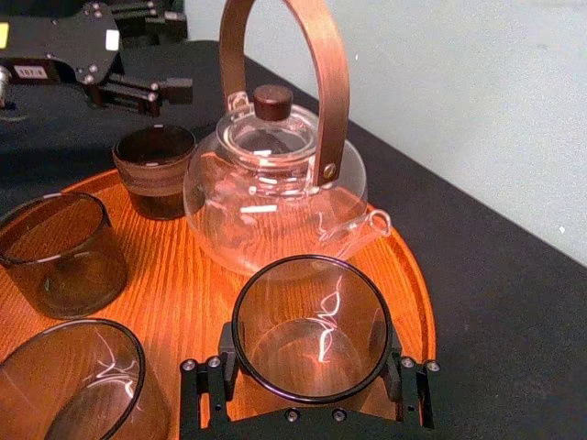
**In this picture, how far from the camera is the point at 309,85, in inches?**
Roughly 21.6 inches.

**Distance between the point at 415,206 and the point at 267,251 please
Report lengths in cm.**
roughly 17.6 centimetres

